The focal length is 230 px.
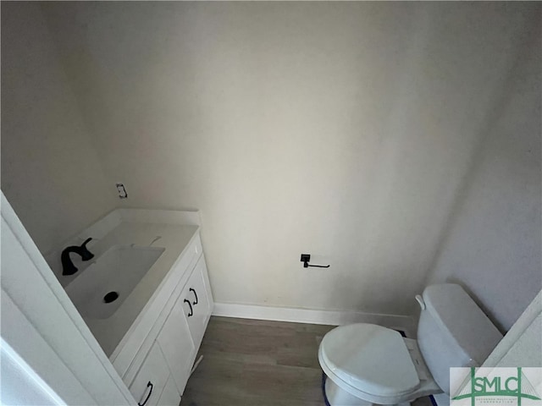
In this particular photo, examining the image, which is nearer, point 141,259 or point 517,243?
point 517,243

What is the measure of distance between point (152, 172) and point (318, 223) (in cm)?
104

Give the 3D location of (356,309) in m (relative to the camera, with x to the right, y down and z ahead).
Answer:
(0.62, 0.78, 1.69)

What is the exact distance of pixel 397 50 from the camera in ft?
3.23

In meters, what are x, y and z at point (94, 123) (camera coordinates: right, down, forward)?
(-0.97, -0.44, 1.27)

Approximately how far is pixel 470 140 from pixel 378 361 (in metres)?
1.14

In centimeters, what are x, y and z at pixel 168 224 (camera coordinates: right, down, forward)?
(-66, 14, 150)

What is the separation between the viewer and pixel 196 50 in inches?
42.3

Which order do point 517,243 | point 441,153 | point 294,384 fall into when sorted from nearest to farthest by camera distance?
point 517,243, point 441,153, point 294,384

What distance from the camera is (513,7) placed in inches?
34.4

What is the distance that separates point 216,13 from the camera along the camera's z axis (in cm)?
100

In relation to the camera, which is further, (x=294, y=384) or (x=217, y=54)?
(x=294, y=384)

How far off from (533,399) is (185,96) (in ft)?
5.07

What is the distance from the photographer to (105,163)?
4.51ft

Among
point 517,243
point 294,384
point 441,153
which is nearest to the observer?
point 517,243

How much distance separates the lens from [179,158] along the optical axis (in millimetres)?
1320

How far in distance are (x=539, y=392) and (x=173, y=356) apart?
4.39 feet

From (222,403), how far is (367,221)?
1.35 meters

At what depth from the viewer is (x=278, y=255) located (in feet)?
5.05

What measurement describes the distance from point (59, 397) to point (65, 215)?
998 millimetres

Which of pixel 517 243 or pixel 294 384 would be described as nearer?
pixel 517 243

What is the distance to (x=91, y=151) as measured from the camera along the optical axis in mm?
1320

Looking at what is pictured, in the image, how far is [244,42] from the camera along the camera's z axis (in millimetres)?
1042
